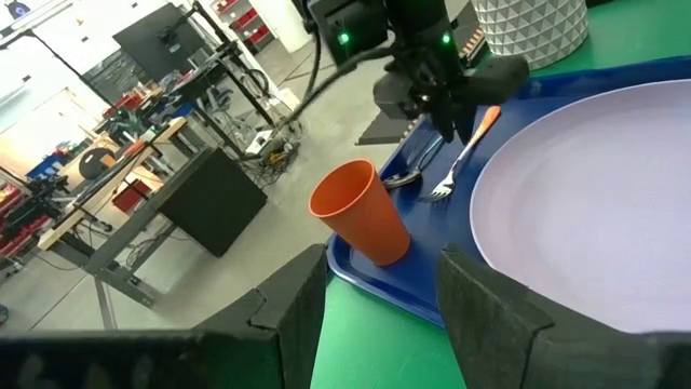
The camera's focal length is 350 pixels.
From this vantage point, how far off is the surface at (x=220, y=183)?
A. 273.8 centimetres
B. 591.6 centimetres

A

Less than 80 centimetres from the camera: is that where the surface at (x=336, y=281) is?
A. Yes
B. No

A

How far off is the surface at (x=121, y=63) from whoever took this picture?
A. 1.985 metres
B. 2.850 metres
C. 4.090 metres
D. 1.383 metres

C

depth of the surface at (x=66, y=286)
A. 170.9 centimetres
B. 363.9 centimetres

B

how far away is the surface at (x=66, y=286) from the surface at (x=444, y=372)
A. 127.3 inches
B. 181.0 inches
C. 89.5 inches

B

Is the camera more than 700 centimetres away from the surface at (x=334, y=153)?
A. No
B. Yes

A

